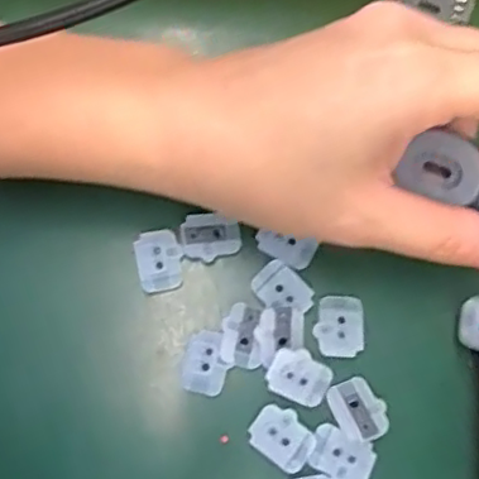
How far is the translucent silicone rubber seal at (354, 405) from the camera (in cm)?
25.5
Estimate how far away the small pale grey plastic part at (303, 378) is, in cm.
25.8
